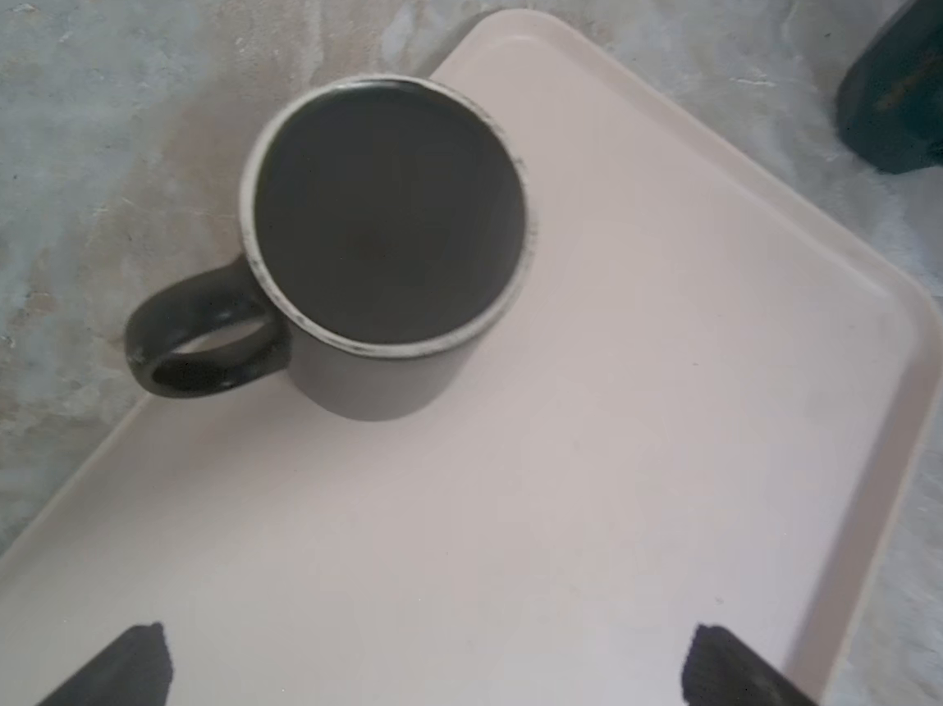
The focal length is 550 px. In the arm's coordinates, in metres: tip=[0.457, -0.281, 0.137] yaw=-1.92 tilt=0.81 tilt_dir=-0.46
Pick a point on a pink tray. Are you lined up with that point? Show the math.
Pink tray: at (515, 538)
Where the gripper would land if it went straight down: (381, 595)
Error right in the picture ≈ 0.054 m
Error up in the picture ≈ 0.019 m
Picture right, in the arm's axes = (cos(yaw), sin(yaw)) = (cos(-1.92), sin(-1.92)) = (-0.342, -0.940)
Picture up, in the arm's axes = (-sin(yaw), cos(yaw)) = (0.940, -0.342)
Move = error right × picture right + error up × picture up = 0.054 × (-0.342, -0.940) + 0.019 × (0.940, -0.342) = (-0.001, -0.057) m
New position = tip + move = (0.457, -0.281) + (-0.001, -0.057) = (0.456, -0.338) m
Distance to move = √((-0.001)² + (-0.057)²) = 0.057 m
Lined up (within 0.02 m)? 0.057 ≥ 0.02, so no
